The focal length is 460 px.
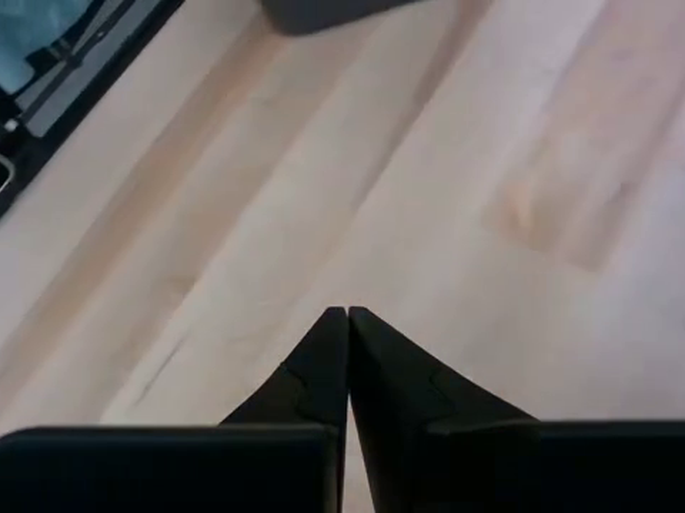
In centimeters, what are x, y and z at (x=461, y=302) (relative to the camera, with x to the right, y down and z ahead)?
(4.1, 1.6, 16.4)

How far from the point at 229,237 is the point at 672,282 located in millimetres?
161

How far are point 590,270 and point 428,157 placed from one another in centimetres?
7.3

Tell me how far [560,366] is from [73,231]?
0.732 ft

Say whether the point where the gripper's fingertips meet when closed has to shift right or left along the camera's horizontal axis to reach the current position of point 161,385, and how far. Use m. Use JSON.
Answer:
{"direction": "left", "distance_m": 0.074}

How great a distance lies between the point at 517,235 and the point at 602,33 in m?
0.101

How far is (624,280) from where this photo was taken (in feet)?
0.507

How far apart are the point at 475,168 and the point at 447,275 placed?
4.6 cm

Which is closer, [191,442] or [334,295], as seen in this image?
[191,442]

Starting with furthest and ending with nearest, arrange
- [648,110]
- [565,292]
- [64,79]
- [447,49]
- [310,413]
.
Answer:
[64,79] → [447,49] → [648,110] → [565,292] → [310,413]

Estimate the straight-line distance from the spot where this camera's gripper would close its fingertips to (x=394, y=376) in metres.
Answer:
0.038

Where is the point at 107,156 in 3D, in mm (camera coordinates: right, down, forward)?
(-128, -55, 244)

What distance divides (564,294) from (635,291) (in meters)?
0.020

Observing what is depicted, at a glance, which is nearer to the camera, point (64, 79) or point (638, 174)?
point (638, 174)

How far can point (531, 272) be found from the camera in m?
0.163

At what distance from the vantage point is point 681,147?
0.169m

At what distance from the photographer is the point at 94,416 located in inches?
7.06

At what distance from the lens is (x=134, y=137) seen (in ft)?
0.802

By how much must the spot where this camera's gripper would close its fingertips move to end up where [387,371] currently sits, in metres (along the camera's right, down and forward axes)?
(0.004, 0.000, -0.035)

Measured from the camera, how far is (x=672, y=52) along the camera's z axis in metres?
0.186

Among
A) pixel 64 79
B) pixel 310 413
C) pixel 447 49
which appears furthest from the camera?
pixel 64 79

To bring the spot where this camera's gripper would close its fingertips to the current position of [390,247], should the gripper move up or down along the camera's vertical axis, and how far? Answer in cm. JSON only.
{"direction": "up", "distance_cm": 2.2}

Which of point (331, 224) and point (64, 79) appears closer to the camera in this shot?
point (331, 224)

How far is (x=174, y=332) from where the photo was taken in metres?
0.187

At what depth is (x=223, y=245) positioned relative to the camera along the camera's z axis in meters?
0.200

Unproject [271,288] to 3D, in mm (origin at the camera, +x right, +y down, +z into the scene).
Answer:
(-29, 13, 185)

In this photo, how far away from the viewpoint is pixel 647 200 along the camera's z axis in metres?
0.164
